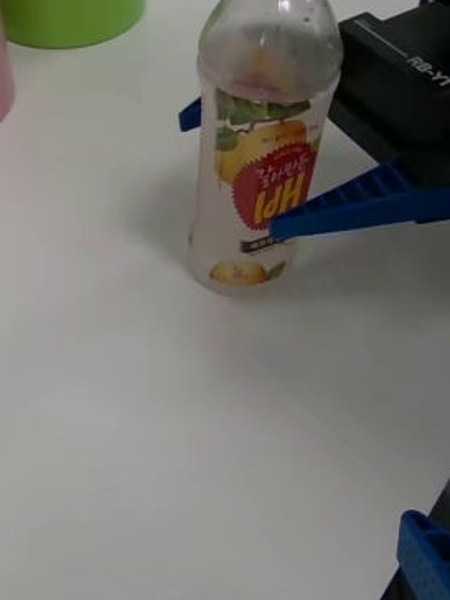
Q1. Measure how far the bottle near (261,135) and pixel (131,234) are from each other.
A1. Roughly 14.8 centimetres.

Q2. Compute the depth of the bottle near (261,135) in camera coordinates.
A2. I'd estimate 31.1 centimetres.

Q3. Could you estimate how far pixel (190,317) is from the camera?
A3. That's 39.2 centimetres.

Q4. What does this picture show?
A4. A clear plastic drink bottle with a fruit label is held between the blue fingers of a black gripper over a white surface.

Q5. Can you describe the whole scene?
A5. A gripper with blue fingers reaches in from the right, around a clear plastic bottle with Korean writing and fruit on its label. The surface below is white and mostly empty. Parts of a green object and a pink object show at the top left, and another blue piece is at the bottom right.

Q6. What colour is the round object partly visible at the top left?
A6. It is bright green.

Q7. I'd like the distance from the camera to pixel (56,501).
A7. Looks like 31.2 centimetres.

